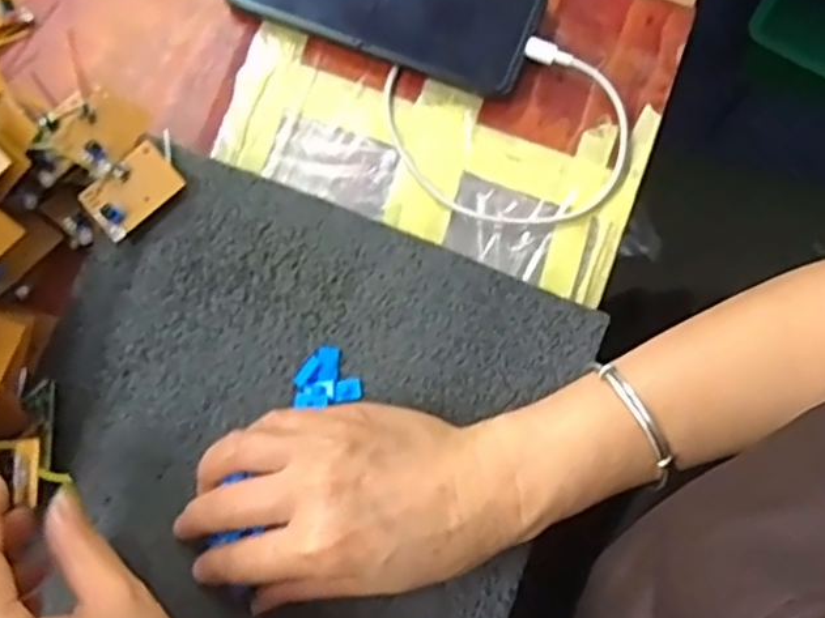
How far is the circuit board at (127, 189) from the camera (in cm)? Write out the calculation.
Edge pixels: (95, 222), (169, 160)
Physical size ≈ 4.7 cm
Size in pixels = √((169 − 95)² + (222 − 160)²) = 97 px
Focal length ≈ 760 px
Distance = focal length × physical size ÷ size in pixels = 760 × 4.7 ÷ 97 = 36.8 cm
